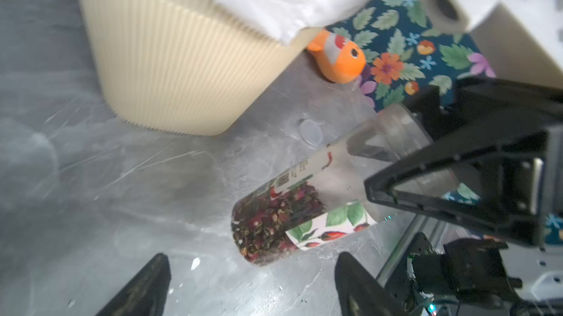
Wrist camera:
- With a reach of 4 centimeters from the fingertips, would the gripper be unable to touch the labelled jar near 327,179 without moving the arm? Return a boolean.
- True
- So in this frame, is the gripper off to the left or the right of the moldy dried flower tea near 273,223?
- Left.
